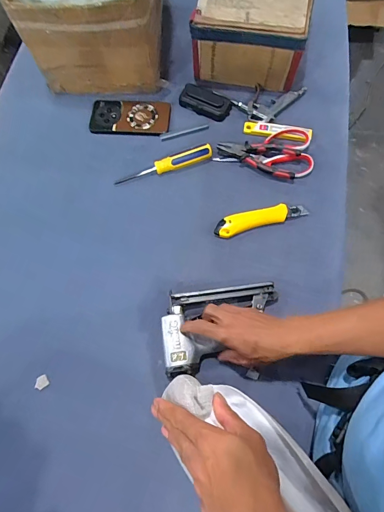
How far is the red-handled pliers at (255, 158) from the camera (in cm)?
62.8
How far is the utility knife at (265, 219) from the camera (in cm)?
59.7
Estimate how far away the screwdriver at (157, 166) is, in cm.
62.2
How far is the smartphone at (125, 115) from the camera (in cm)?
67.4
